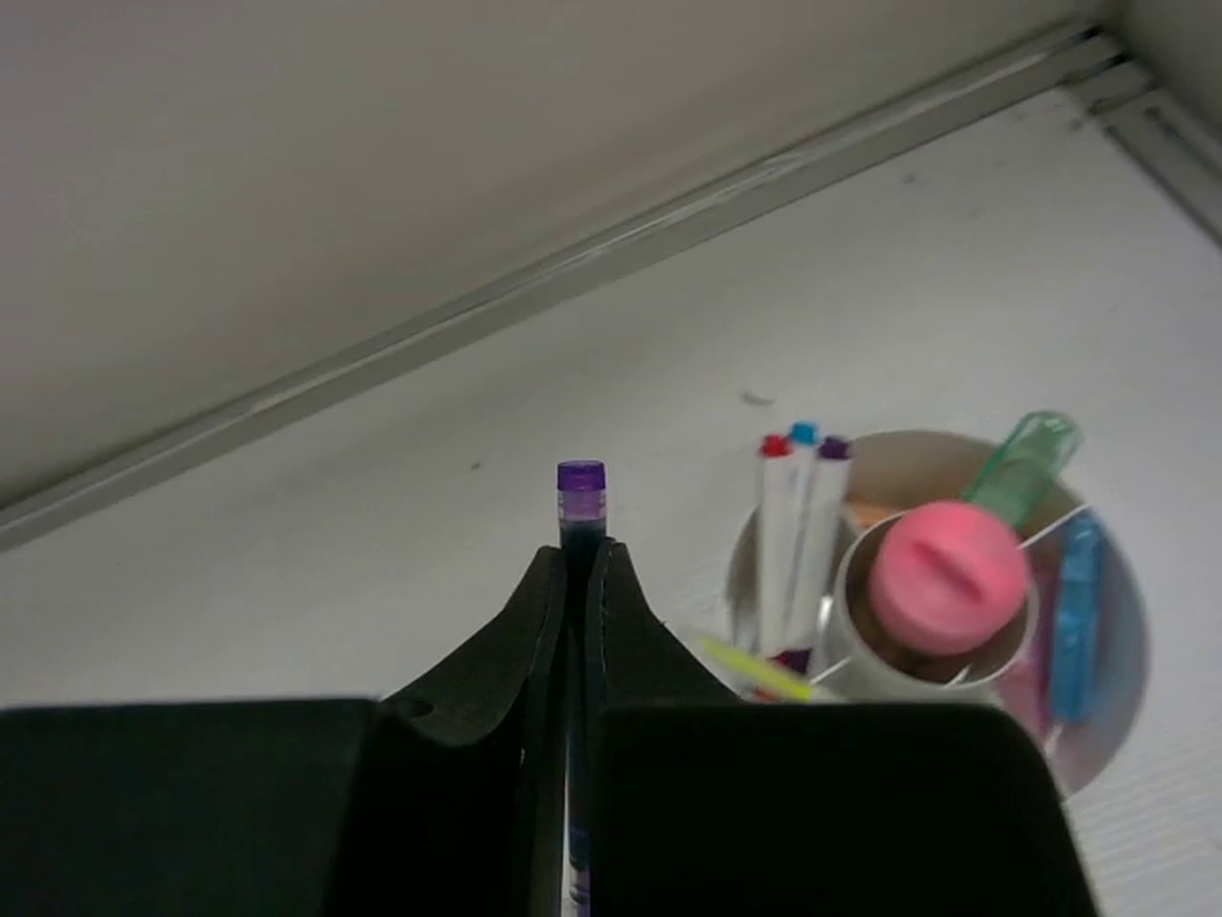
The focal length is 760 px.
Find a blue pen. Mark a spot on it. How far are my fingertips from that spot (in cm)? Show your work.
Where the fingertips would meet: pixel (588, 562), depth ~ 14.9 cm
Blue pen: pixel (1075, 629), depth ~ 26.2 cm
Forward = object depth - fingertip depth = 26.2 - 14.9 = 11.3 cm
Right of the fingertips ~ 16.7 cm
Down from the fingertips ~ 3.9 cm
Total distance = sqrt(forward**2 + right**2 + down**2) = sqrt(11.3**2 + 16.7**2 + 3.9**2) = 20.5 cm
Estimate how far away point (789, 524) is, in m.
0.288
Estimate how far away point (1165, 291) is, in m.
0.399
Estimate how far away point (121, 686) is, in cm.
43.8
